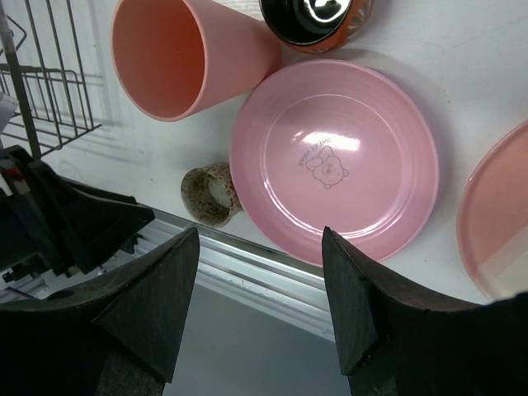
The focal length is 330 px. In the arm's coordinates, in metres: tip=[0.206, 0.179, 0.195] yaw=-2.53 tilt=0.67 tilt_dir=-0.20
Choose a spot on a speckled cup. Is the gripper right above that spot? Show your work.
Speckled cup: at (209, 198)
Where the gripper would land: (362, 147)
Offset right in the image: about -0.181 m
Offset up in the image: about -0.086 m
Image right, in the arm's axes = (cos(yaw), sin(yaw)) = (cos(-2.53), sin(-2.53)) = (-0.819, -0.574)
Image up, in the arm's axes = (-sin(yaw), cos(yaw)) = (0.574, -0.819)
Move = offset right * image right + offset up * image up = -0.181 * (-0.819, -0.574) + (-0.086) * (0.574, -0.819) = (0.099, 0.174) m
Goal = tip + move = (0.206, 0.179) + (0.099, 0.174) = (0.305, 0.353) m
Length of the move = sqrt(0.099^2 + 0.174^2) = 0.200 m
Lined up (within 0.02 m)? 0.200 >= 0.02, so no
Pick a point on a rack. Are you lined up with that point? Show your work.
Rack: at (54, 115)
Where the gripper would land: (362, 147)
Offset right in the image: about -0.398 m
Offset up in the image: about 0.008 m
Image right, in the arm's axes = (cos(yaw), sin(yaw)) = (cos(-2.53), sin(-2.53)) = (-0.819, -0.574)
Image up, in the arm's axes = (-sin(yaw), cos(yaw)) = (0.574, -0.819)
Move = offset right * image right + offset up * image up = -0.398 * (-0.819, -0.574) + 0.008 * (0.574, -0.819) = (0.331, 0.222) m
Goal = tip + move = (0.206, 0.179) + (0.331, 0.222) = (0.537, 0.401) m
Length of the move = sqrt(0.331^2 + 0.222^2) = 0.399 m
Lined up (within 0.02 m)? 0.399 >= 0.02, so no
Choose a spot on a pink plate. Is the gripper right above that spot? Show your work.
Pink plate: at (332, 148)
Where the gripper would land: (362, 147)
Offset right in the image: about -0.029 m
Offset up in the image: about -0.004 m
Image right, in the arm's axes = (cos(yaw), sin(yaw)) = (cos(-2.53), sin(-2.53)) = (-0.819, -0.574)
Image up, in the arm's axes = (-sin(yaw), cos(yaw)) = (0.574, -0.819)
Move = offset right * image right + offset up * image up = -0.029 * (-0.819, -0.574) + (-0.004) * (0.574, -0.819) = (0.021, 0.020) m
Goal = tip + move = (0.206, 0.179) + (0.021, 0.020) = (0.227, 0.199) m
Length of the move = sqrt(0.021^2 + 0.020^2) = 0.029 m
Lined up (within 0.02 m)? 0.029 >= 0.02, so no
